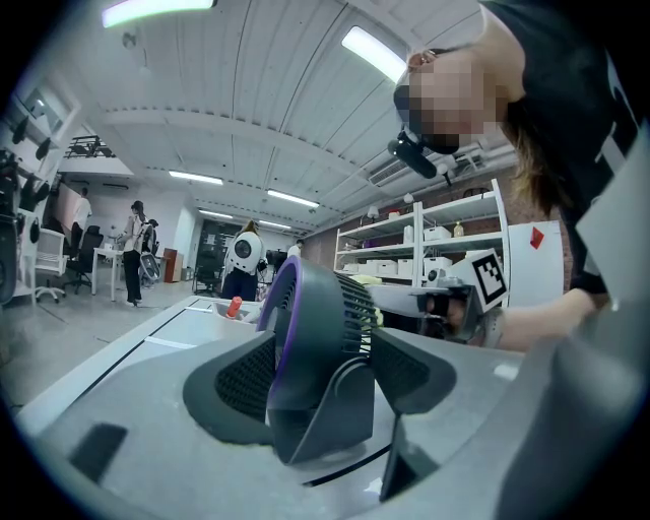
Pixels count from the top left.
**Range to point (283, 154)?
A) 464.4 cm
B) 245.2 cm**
B) 245.2 cm

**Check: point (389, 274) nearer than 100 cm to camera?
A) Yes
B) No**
B) No

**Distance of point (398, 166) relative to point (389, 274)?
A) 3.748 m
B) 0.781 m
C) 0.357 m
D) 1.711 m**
D) 1.711 m

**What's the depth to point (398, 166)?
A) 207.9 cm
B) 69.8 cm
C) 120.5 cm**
A) 207.9 cm

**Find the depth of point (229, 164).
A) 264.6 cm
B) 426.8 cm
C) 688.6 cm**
A) 264.6 cm

